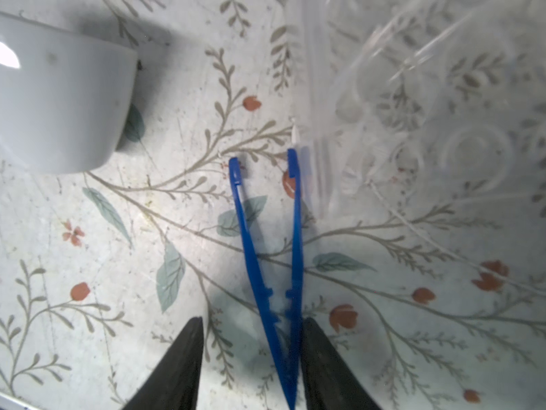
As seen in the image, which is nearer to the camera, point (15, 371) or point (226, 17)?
point (226, 17)

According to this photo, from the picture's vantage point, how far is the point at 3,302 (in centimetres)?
10.0

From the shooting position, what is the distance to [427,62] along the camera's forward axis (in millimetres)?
83

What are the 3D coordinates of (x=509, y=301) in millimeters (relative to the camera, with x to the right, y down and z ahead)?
(90, 34, 98)

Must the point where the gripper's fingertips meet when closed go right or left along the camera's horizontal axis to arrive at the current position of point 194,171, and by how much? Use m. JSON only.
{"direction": "left", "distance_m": 0.022}

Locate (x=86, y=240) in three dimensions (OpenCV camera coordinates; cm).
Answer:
(-8.3, 1.5, 9.5)

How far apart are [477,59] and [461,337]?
0.319 ft

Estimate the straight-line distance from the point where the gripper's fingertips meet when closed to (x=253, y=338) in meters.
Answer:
0.01

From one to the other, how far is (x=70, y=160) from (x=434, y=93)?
122mm

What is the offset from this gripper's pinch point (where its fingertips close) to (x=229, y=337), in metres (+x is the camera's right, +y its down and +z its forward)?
(-0.010, 0.007, 0.007)

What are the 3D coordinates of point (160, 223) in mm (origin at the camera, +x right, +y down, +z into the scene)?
(-48, 7, 93)

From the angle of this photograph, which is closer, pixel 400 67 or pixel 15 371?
pixel 400 67

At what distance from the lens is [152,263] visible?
96mm

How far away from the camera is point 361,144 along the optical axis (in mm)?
87

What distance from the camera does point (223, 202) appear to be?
3.62 inches

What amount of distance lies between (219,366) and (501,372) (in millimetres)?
116

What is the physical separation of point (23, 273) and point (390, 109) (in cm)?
17.1

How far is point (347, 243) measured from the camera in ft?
0.31

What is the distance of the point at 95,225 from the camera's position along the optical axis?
94 millimetres

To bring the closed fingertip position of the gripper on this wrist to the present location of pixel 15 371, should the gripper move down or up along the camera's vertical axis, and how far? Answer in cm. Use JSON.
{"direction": "down", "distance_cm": 3.2}

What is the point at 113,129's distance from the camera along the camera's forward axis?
7.1 cm

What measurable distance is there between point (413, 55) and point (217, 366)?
0.14 meters

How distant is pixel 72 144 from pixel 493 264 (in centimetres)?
15.1

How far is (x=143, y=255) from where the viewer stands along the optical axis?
9.6cm
